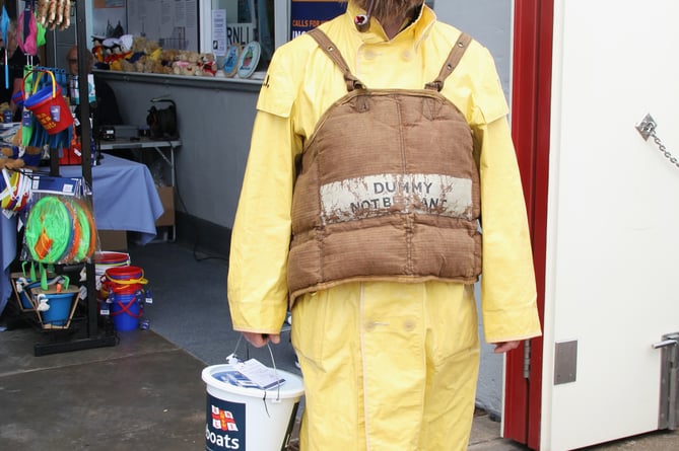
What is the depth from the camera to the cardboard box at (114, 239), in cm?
769.9
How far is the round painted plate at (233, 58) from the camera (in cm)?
773.0
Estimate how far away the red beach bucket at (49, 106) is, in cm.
514.8
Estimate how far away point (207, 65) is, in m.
8.16
